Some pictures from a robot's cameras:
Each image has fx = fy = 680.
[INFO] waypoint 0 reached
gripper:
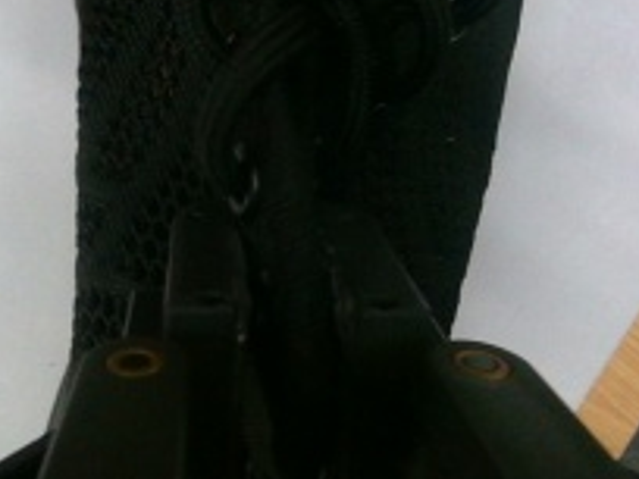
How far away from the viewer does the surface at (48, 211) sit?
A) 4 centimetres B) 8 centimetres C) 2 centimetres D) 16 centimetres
D) 16 centimetres

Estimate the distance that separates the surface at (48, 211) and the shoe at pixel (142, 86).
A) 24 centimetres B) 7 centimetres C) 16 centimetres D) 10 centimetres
B) 7 centimetres

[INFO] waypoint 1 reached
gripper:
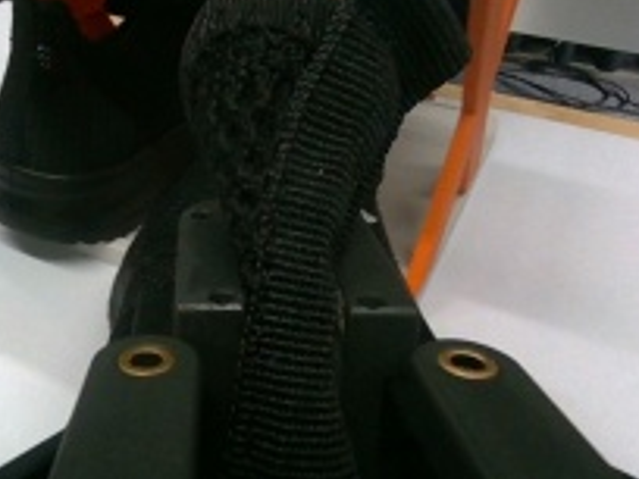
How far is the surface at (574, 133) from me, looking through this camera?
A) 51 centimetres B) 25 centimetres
A) 51 centimetres

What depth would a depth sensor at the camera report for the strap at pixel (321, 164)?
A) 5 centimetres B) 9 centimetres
B) 9 centimetres

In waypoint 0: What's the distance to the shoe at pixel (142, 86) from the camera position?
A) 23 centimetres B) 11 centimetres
B) 11 centimetres

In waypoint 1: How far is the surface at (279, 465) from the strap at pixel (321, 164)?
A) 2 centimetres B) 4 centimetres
B) 4 centimetres

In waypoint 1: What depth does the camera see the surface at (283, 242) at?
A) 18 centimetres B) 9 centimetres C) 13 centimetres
B) 9 centimetres

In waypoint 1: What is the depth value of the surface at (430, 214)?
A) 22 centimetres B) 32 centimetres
B) 32 centimetres

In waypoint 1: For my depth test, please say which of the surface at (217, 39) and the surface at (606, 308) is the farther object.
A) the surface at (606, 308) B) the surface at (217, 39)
A) the surface at (606, 308)

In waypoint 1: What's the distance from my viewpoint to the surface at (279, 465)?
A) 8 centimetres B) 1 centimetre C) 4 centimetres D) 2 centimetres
A) 8 centimetres

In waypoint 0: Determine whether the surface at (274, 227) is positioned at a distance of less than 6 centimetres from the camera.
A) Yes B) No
B) No

